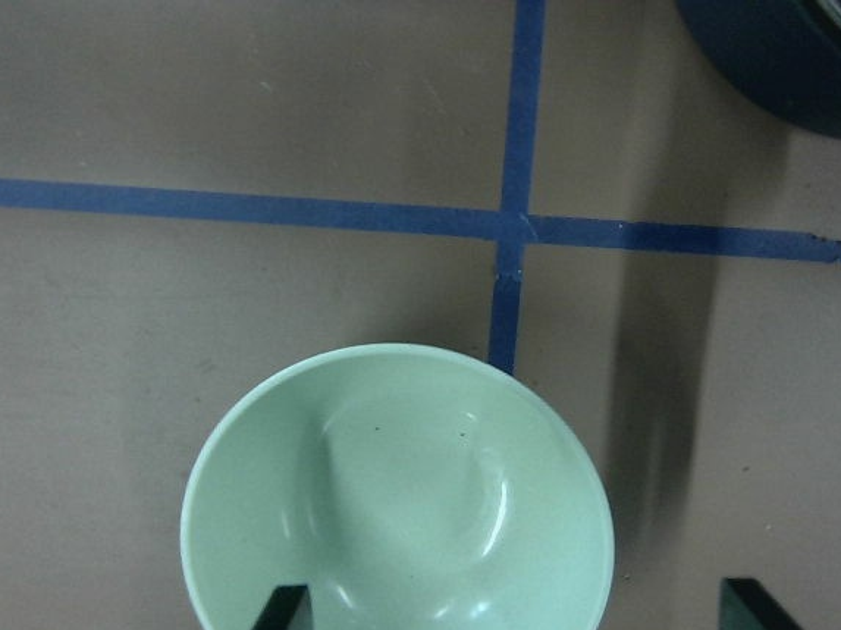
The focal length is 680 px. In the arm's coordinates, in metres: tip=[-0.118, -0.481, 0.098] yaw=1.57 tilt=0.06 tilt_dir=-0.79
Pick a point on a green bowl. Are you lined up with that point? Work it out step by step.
Green bowl: pixel (397, 478)
Where the gripper would land: (505, 470)
Offset right in the image ≈ -0.041 m
Offset up in the image ≈ -0.006 m
Image right, in the arm's axes = (cos(yaw), sin(yaw)) = (cos(1.57), sin(1.57)) = (0.001, 1.000)
Image up, in the arm's axes = (-sin(yaw), cos(yaw)) = (-1.000, 0.001)
Move = offset right * image right + offset up * image up = -0.041 * (0.001, 1.000) + (-0.006) * (-1.000, 0.001) = (0.006, -0.041) m
New position = tip + move = (-0.118, -0.481) + (0.006, -0.041) = (-0.112, -0.522) m
Length of the move = sqrt(0.006^2 + (-0.041)^2) = 0.041 m
Lined up (within 0.02 m)? 0.041 >= 0.02, so no
